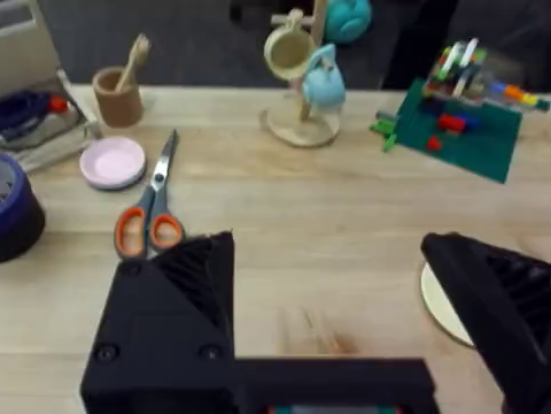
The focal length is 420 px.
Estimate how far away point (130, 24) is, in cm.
208.2
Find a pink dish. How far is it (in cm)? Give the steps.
Pixel: (113, 161)
Edges: (79, 163), (145, 163)
Size in the image = 145 - 79 = 66 px
Actual size ~ 8.1 cm
Depth = focal length * actual size / size in the image = 420 * 8.1 / 66 = 51.5 cm
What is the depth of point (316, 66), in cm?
48.5
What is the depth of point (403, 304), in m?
0.43
